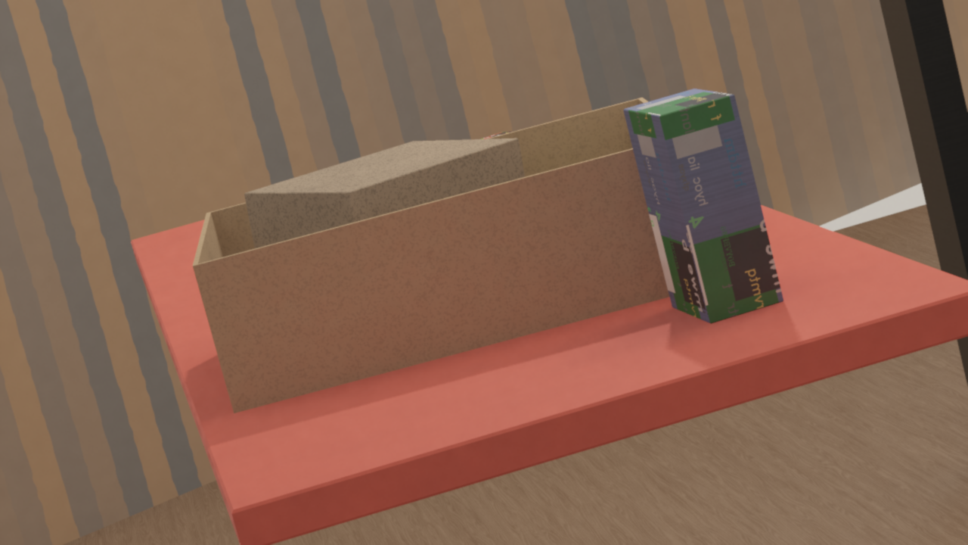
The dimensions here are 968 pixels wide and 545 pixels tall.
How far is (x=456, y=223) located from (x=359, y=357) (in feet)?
0.422

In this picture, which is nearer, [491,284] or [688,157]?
[688,157]

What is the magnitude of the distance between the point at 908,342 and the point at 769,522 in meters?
2.663

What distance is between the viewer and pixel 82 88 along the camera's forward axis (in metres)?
5.557

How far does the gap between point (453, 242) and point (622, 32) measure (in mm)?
4532

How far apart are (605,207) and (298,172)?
394.1cm

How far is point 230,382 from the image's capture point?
6.496 feet

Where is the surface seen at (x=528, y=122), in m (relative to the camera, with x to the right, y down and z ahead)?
(0.111, -0.369, 6.276)

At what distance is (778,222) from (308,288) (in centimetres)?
44.2

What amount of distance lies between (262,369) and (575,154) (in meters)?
0.425

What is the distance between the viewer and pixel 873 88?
6973 mm

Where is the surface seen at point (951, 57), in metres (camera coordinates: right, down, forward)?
(0.765, -0.351, 4.177)

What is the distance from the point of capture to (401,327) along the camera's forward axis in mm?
1983

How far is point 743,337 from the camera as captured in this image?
1.792 meters

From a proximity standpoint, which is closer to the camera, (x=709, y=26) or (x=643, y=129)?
(x=643, y=129)

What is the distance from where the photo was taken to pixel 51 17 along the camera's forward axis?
5514 mm

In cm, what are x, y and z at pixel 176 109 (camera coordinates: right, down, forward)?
(-68.6, -36.3, 569.4)

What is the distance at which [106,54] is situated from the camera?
559.2 cm

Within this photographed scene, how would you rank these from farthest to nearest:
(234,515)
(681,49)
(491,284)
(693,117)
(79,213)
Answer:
(681,49) > (79,213) > (491,284) > (693,117) > (234,515)

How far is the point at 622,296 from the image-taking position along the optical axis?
1991 mm

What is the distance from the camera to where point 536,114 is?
629.0 centimetres

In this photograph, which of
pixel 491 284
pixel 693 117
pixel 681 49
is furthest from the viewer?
pixel 681 49
